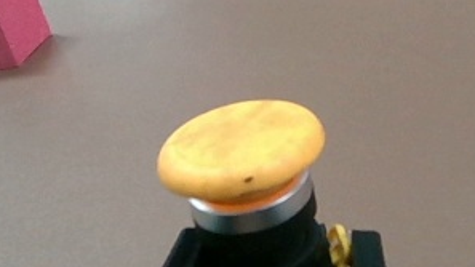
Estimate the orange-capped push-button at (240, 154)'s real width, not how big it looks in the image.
0.04 metres
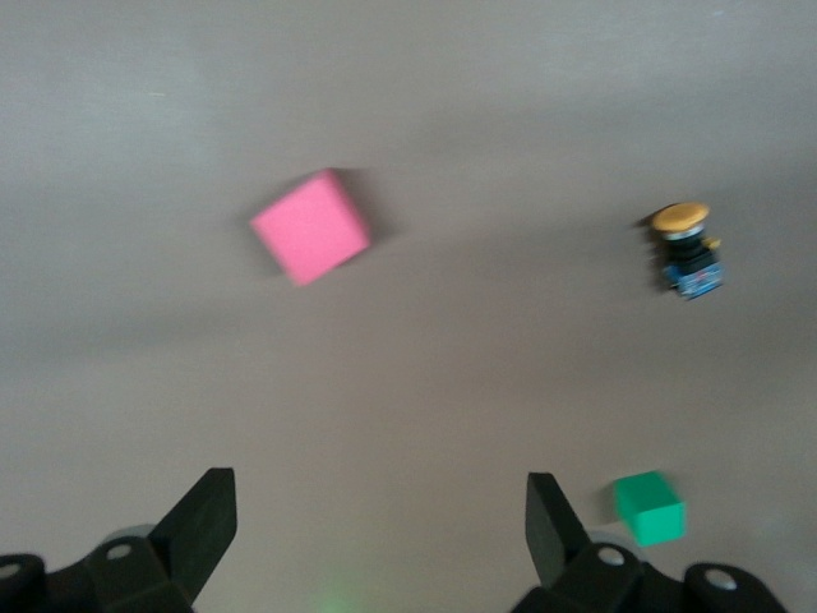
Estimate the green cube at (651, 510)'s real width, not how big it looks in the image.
0.07 metres
